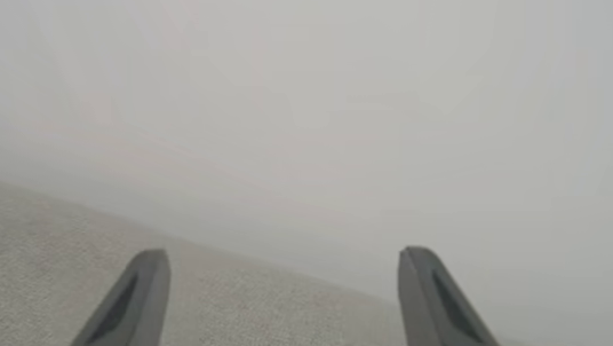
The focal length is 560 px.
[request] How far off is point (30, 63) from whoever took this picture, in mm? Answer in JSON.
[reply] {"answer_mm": 592}
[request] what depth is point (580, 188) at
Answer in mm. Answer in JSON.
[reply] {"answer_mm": 509}
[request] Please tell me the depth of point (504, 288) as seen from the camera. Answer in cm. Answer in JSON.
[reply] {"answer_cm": 56.6}
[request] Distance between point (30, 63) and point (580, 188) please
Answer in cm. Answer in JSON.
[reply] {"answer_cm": 55.6}
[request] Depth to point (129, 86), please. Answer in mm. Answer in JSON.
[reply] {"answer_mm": 572}
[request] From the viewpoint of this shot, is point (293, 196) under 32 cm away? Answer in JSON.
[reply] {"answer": false}
